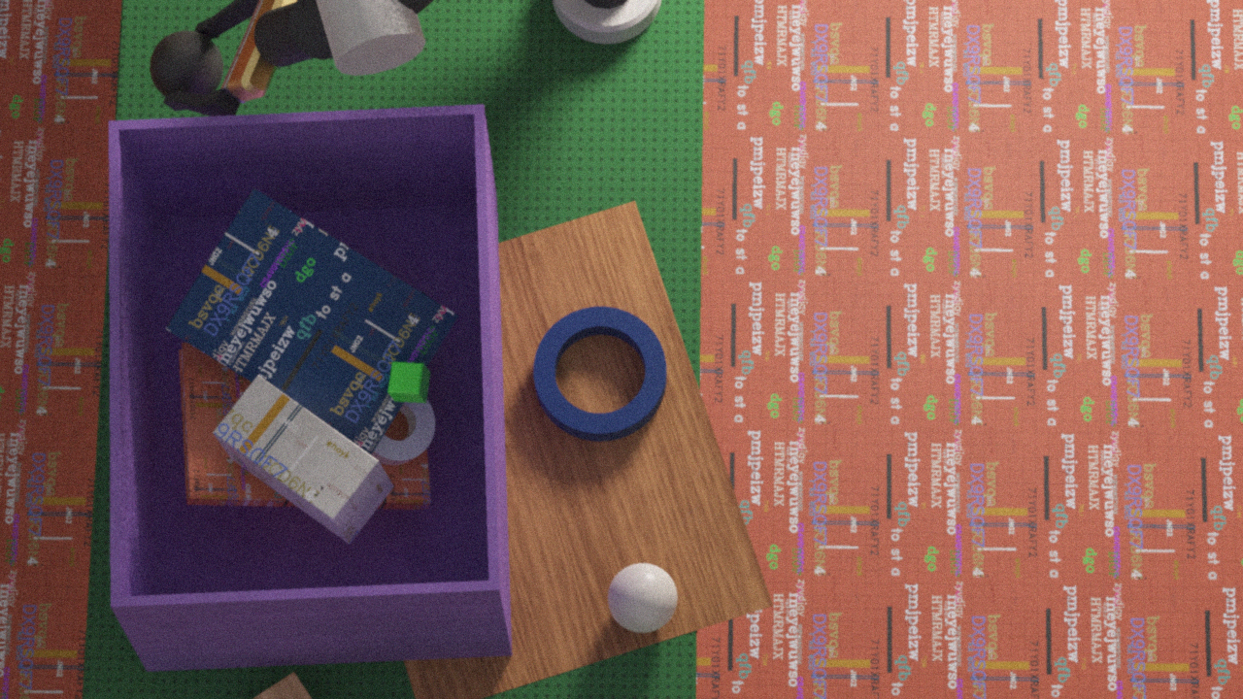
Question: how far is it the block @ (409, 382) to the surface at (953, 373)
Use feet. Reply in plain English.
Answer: The direct distance between the block @ (409, 382) and the surface at (953, 373) works out to 3.3 ft.

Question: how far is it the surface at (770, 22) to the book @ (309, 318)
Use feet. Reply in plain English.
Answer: The direct distance between the surface at (770, 22) and the book @ (309, 318) works out to 3.6 ft.

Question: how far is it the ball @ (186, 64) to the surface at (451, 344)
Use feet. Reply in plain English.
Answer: The direct distance between the ball @ (186, 64) and the surface at (451, 344) works out to 1.1 ft.

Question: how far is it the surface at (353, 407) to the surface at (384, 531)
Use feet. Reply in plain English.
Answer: The direct distance between the surface at (353, 407) and the surface at (384, 531) works out to 0.5 ft.

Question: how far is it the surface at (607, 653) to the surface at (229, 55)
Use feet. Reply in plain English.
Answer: The direct distance between the surface at (607, 653) and the surface at (229, 55) works out to 2.0 ft.

